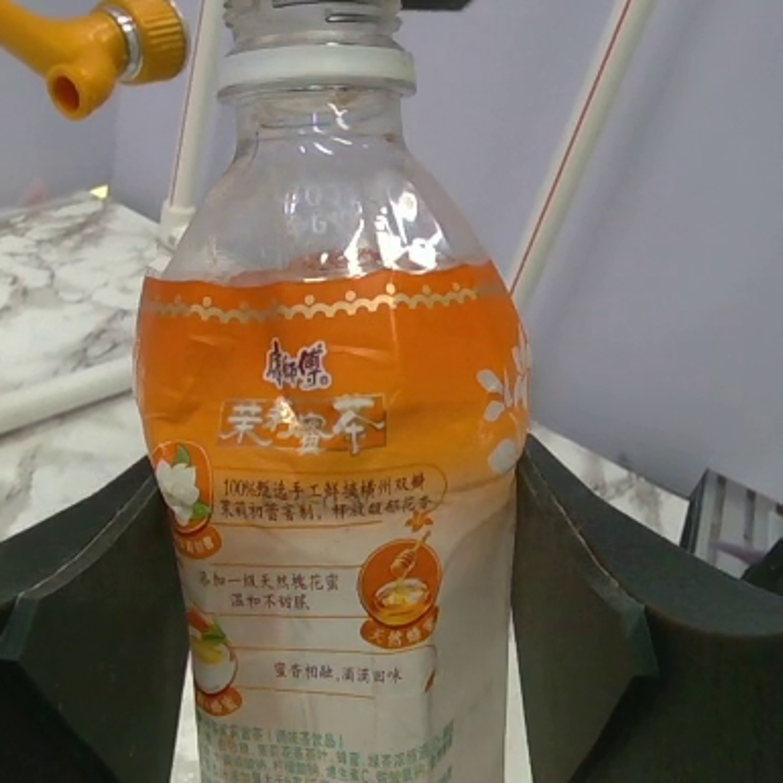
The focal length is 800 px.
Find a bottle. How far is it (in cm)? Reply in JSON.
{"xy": [332, 352], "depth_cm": 10.2}
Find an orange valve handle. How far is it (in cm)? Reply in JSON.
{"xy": [129, 41], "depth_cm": 33.2}
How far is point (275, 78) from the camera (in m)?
0.108
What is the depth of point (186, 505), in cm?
11.0
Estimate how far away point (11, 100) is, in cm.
77.9
